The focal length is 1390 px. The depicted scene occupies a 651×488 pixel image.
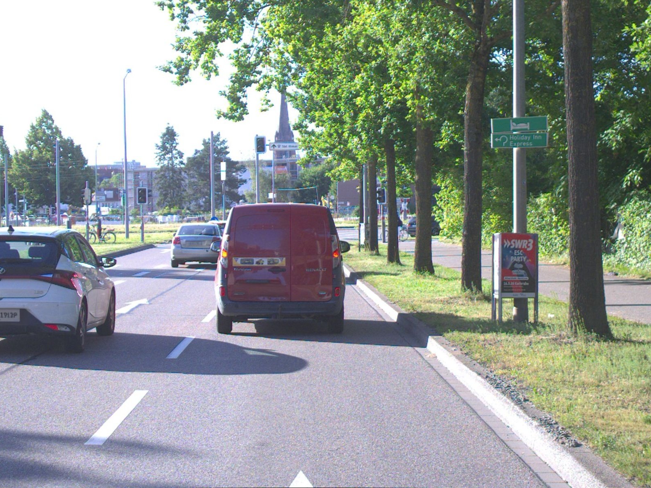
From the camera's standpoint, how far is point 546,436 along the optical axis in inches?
368

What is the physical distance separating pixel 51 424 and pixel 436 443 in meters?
2.96

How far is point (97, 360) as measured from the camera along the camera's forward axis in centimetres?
1522

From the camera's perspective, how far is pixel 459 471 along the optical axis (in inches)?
343

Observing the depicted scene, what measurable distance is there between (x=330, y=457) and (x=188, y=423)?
189 cm

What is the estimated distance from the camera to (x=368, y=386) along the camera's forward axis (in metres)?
13.0

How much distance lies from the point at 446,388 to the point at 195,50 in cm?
2489

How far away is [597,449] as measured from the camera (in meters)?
8.50

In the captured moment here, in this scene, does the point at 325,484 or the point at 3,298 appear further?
the point at 3,298

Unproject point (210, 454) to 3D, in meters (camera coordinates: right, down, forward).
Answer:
(-0.76, 1.38, 9.18)

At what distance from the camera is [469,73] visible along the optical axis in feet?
93.3

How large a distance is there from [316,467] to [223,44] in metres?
24.4

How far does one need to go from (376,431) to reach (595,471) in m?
2.51

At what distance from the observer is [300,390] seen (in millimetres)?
12623

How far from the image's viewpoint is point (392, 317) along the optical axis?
22600 mm

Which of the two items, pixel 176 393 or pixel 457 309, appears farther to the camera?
pixel 457 309

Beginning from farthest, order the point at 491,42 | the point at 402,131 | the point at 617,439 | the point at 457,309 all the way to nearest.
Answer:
the point at 402,131, the point at 491,42, the point at 457,309, the point at 617,439

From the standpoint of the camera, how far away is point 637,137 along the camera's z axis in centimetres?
3477

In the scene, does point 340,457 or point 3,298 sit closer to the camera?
point 340,457

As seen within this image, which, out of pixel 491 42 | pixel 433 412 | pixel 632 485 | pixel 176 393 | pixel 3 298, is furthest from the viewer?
pixel 491 42

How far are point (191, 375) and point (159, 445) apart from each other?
14.1 ft

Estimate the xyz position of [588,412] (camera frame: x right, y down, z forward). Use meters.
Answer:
(1.81, 1.15, 9.65)

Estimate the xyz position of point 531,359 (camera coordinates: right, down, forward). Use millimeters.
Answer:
(1977, 1105, 13430)
